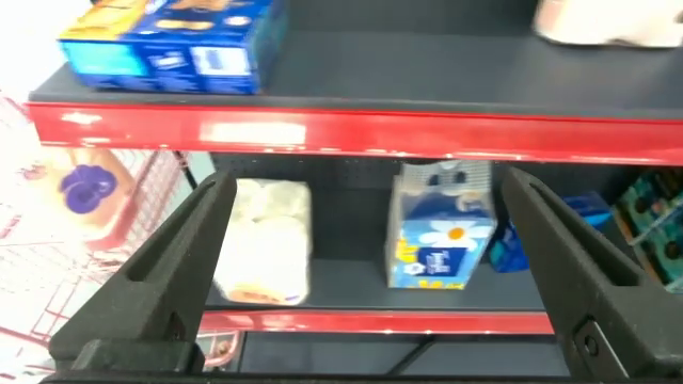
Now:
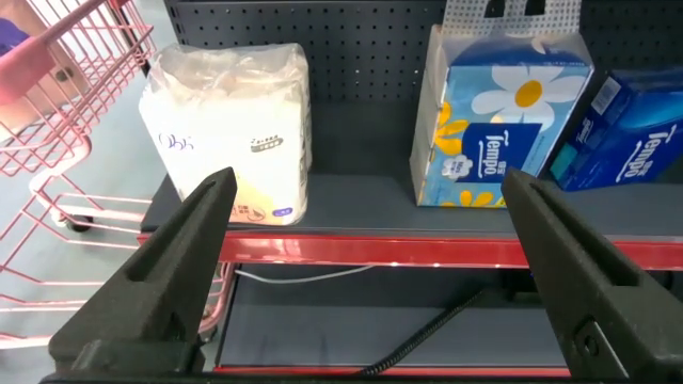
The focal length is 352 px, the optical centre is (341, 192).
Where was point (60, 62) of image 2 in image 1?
[138, 200]
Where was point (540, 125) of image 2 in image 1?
[467, 248]
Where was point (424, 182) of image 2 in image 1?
[392, 275]
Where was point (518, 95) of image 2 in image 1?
[449, 234]
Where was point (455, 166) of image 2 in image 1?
[413, 268]
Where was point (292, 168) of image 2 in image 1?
[300, 268]
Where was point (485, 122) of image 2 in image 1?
[429, 246]
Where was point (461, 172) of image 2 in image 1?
[417, 271]
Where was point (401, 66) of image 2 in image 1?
[380, 167]
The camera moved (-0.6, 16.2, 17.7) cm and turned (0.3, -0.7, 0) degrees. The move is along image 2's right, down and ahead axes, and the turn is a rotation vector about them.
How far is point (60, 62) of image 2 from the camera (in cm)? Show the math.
Same point in image 1: (138, 200)
Lens distortion: small
Without the rotation = (138, 200) rotated by (-0.3, 0.7, 0) degrees = (144, 202)
Parallax in y = 202 - 62 = 140 px
Pixels from centre = 202 - 192 = 10 px
Depth = (focal length * move down - pixels from centre * move ahead) / parallax = (352 * 16.2 - 10 * 17.7) / 140 = (5702.4 - 177) / 140 = 5525.4 / 140 = 39.5 cm
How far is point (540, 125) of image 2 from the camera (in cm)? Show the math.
Same point in image 1: (467, 248)
Lens distortion: small
Without the rotation = (467, 248) rotated by (-0.3, 0.7, 0) degrees = (472, 250)
Parallax in y = 250 - 125 = 125 px
Pixels from centre = 250 - 192 = 58 px
Depth = (focal length * move down - pixels from centre * move ahead) / parallax = (352 * 16.2 - 58 * 17.7) / 125 = (5702.4 - 1026.6) / 125 = 4675.8 / 125 = 37.4 cm
